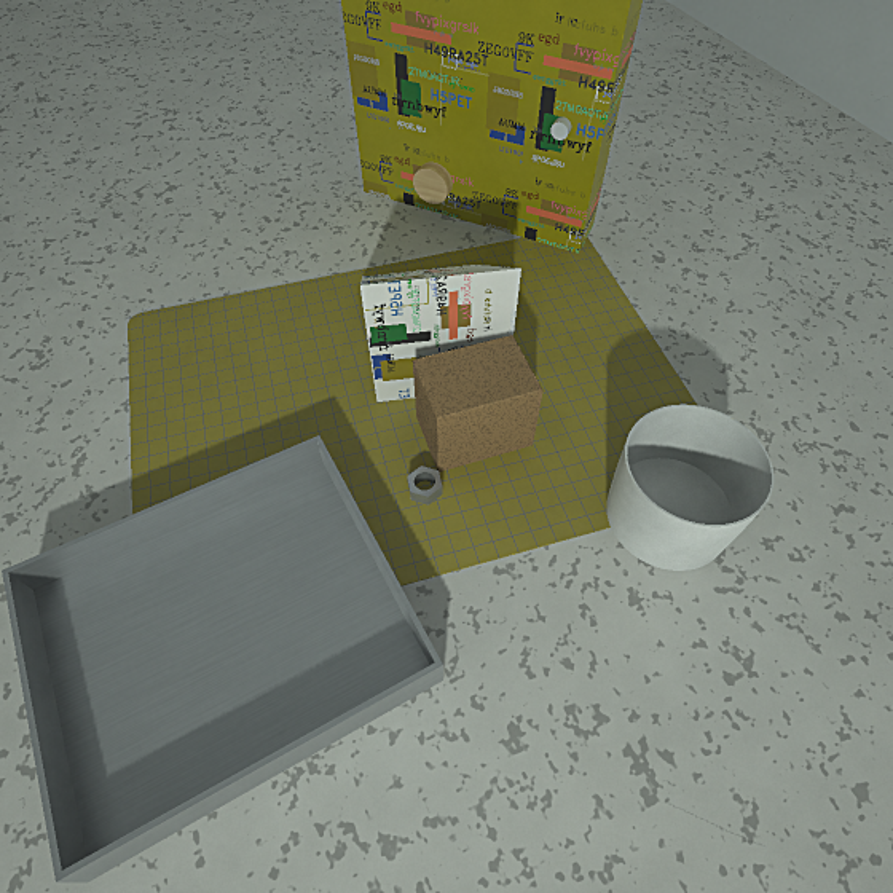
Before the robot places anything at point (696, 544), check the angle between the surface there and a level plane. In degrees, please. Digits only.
88
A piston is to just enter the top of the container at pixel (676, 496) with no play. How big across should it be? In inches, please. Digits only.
3
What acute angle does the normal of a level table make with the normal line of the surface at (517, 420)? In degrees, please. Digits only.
90
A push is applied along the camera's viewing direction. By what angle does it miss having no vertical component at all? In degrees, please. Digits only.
56
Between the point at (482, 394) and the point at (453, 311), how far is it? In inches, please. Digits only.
2
